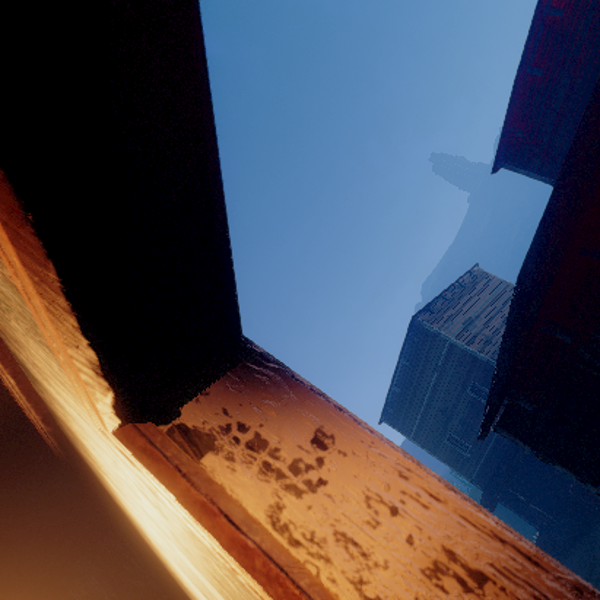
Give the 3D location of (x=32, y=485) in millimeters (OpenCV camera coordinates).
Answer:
(-1730, 1217, 3261)

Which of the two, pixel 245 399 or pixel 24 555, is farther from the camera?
pixel 24 555

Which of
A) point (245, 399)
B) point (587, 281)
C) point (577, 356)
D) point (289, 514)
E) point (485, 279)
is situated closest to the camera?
point (289, 514)

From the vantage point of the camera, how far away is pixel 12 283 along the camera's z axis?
132 centimetres

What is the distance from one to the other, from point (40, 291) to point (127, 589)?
365cm

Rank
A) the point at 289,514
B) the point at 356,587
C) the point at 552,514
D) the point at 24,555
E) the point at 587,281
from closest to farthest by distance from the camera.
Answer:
1. the point at 356,587
2. the point at 289,514
3. the point at 24,555
4. the point at 587,281
5. the point at 552,514

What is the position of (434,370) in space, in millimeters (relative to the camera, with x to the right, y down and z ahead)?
(7250, 3731, 24348)

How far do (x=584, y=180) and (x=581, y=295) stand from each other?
1.58 meters

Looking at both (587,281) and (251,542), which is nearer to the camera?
(251,542)

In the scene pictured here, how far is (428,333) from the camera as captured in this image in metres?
23.7

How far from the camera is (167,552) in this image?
2.57 meters

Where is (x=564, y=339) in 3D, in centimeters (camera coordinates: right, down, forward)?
(395, 59, 664)

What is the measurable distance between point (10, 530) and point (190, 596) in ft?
4.18

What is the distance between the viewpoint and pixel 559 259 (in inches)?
240

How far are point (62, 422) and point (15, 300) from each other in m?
1.43

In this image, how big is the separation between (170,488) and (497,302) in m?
27.7

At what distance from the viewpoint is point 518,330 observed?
25.0 feet

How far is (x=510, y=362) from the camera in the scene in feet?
25.2

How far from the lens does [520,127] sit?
13670mm

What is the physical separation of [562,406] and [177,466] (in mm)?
8207

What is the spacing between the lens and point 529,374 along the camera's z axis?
7.60 m

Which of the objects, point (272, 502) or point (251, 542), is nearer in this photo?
point (251, 542)

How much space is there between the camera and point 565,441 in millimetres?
7781
